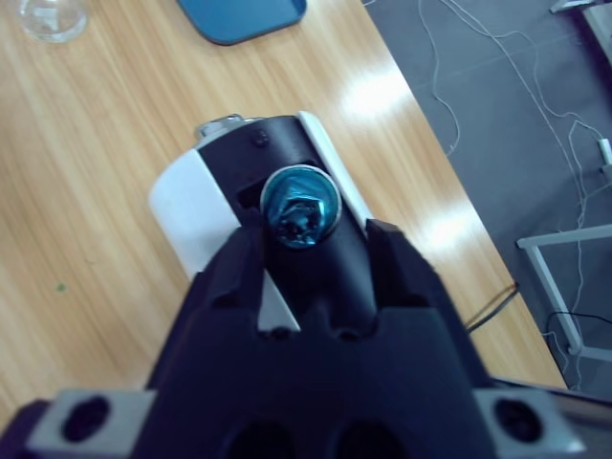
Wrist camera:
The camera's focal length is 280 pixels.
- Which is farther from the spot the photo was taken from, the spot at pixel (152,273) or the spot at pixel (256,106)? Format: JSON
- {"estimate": "spot at pixel (256,106)"}
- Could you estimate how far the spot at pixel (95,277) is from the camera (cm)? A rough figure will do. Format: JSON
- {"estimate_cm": 27}
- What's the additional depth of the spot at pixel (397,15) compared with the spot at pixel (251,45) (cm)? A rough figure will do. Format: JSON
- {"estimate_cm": 123}
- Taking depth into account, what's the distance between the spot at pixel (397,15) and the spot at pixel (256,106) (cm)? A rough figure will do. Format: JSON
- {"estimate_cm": 176}
